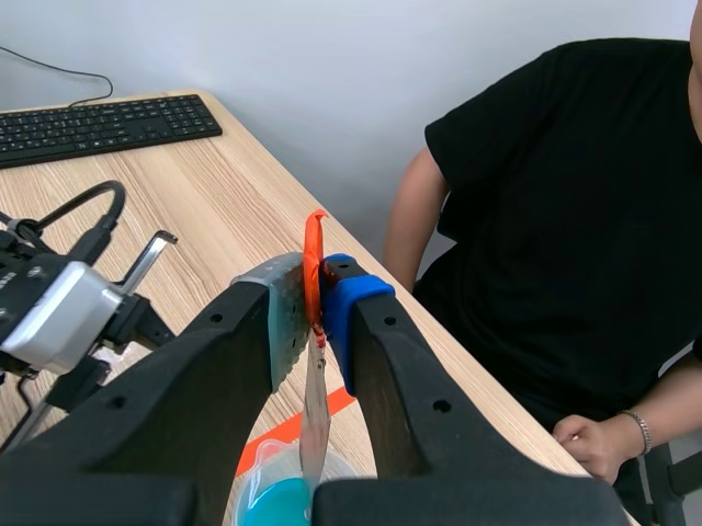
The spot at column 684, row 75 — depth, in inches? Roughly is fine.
19 in
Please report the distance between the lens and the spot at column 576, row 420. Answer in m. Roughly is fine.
0.60 m
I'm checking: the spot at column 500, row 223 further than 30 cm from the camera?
Yes
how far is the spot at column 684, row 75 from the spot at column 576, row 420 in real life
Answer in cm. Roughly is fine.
46 cm
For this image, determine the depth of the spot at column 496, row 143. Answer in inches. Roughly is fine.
24 in
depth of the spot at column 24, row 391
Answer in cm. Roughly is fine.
38 cm
